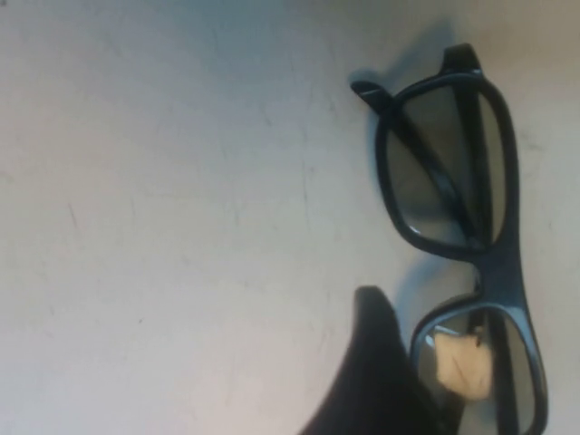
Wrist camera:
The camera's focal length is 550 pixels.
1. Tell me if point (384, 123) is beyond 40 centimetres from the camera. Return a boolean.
false
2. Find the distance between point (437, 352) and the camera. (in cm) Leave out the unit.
20.7
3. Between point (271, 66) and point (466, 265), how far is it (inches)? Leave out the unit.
4.3
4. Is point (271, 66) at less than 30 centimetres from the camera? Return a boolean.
true
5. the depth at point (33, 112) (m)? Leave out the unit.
0.192
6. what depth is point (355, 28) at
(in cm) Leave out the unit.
20.0
